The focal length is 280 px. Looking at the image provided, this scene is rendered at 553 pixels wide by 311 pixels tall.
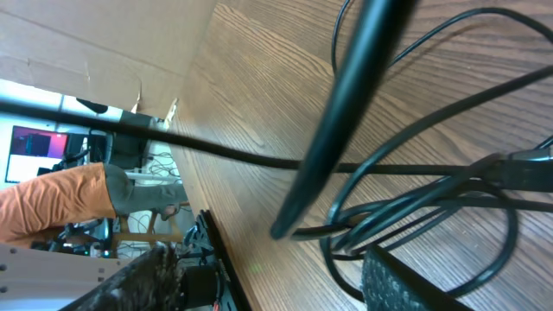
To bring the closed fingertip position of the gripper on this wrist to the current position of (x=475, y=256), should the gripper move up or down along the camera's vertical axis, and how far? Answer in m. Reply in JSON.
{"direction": "down", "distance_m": 0.049}

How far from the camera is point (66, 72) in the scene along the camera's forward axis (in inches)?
27.57

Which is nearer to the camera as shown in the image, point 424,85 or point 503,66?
point 503,66

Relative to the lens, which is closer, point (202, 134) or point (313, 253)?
point (313, 253)

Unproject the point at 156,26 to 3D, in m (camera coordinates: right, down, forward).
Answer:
(-0.308, -0.336, 0.732)

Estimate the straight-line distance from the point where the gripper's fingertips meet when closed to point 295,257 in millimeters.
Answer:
305

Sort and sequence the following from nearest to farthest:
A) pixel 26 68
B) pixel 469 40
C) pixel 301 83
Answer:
pixel 469 40
pixel 301 83
pixel 26 68

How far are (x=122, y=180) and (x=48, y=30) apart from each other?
117.1 cm

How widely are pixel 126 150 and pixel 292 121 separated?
12.826 ft

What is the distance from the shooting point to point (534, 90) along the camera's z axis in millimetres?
217

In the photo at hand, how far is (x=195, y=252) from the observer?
524 millimetres

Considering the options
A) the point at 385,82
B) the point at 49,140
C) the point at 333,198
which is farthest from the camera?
the point at 49,140

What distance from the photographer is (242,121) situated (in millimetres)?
545

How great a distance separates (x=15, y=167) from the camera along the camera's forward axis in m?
2.331

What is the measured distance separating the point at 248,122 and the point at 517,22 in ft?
1.283

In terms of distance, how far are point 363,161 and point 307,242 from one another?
133mm

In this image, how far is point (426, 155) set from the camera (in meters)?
0.271

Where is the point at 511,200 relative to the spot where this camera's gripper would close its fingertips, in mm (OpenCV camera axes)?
(185, 2, 121)

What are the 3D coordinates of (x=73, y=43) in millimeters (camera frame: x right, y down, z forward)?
(-487, -268, 673)

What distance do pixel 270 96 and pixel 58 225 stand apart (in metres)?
1.599

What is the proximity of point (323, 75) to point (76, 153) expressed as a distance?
285.1 centimetres

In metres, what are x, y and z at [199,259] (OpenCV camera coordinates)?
(-0.135, 0.191, 0.504)

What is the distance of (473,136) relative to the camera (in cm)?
24.3

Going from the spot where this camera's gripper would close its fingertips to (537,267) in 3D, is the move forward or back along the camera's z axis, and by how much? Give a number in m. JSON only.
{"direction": "forward", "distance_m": 0.105}

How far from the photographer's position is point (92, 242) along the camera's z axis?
1643mm

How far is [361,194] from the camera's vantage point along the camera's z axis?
0.319m

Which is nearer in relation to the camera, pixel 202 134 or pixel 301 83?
pixel 301 83
